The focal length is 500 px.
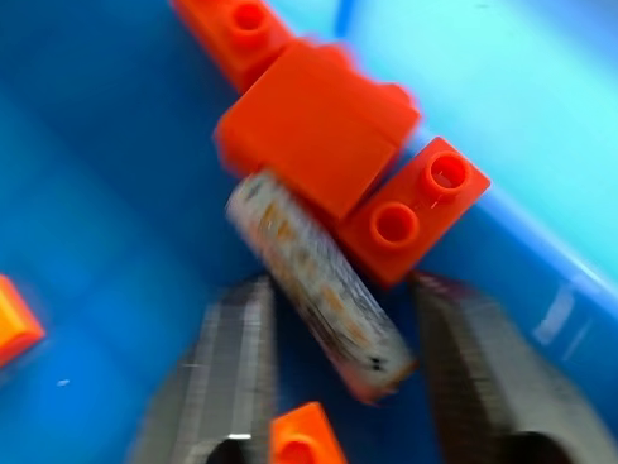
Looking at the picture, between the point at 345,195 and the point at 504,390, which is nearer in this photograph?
the point at 504,390

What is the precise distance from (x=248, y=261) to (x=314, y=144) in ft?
0.09

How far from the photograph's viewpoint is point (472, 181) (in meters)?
0.10

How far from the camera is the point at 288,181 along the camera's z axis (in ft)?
0.32

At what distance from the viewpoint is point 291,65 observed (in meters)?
0.10

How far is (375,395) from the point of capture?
8.8 cm

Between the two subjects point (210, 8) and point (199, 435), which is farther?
point (210, 8)

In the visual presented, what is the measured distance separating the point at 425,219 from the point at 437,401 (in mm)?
36

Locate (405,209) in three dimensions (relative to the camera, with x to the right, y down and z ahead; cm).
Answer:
(1.9, -0.4, 9.8)

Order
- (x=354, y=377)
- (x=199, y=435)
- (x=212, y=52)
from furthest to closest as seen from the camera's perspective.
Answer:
(x=212, y=52), (x=354, y=377), (x=199, y=435)

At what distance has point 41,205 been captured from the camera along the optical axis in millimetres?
109

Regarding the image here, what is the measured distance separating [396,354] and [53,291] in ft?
0.23

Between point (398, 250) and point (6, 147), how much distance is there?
9.1 cm

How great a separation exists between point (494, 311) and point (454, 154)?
0.120 ft

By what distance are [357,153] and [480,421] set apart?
0.180ft

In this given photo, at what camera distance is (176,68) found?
4.70 inches

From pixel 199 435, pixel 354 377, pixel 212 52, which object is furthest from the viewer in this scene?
pixel 212 52

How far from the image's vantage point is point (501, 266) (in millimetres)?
106

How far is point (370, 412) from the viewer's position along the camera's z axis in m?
0.10

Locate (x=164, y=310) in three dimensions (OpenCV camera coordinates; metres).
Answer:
(-0.030, 0.016, 0.103)

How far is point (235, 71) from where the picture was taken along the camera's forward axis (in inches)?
4.36

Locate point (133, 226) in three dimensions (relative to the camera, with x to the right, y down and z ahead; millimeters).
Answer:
(-39, -1, 109)
